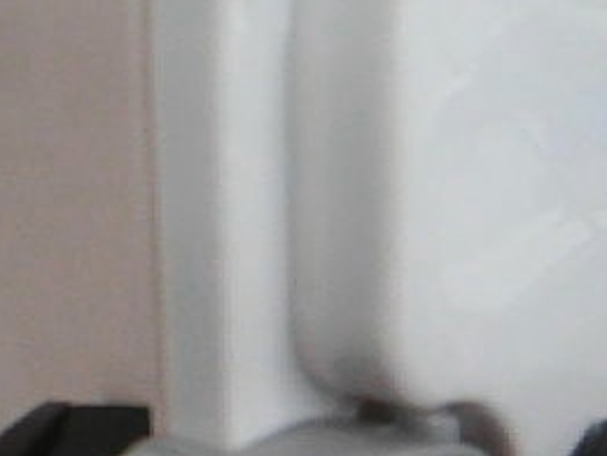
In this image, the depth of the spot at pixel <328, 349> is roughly 3.8 in.
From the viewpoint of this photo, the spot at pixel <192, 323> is 3.9 in away.
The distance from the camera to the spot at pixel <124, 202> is 3.9 in.
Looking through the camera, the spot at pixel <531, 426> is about 4.3 in away.
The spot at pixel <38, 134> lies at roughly 4.1 in from the camera.
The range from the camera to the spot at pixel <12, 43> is 4.0 in.
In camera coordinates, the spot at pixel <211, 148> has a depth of 3.6 in.
